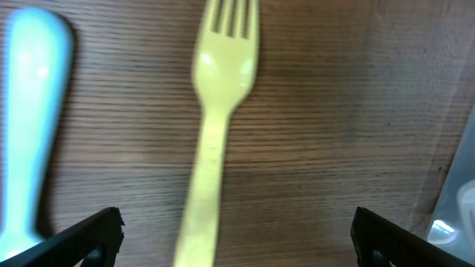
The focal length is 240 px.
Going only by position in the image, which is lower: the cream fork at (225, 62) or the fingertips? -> The fingertips.
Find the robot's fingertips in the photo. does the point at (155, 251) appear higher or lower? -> Lower.
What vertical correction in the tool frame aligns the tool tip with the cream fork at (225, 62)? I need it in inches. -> 2.1in up.
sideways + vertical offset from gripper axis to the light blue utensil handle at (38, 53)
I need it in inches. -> 3.3in to the left and 2.3in up.
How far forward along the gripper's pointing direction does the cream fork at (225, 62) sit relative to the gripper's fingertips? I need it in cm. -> Approx. 4.3cm.
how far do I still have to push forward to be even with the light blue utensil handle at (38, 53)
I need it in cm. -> Approx. 3.7cm.
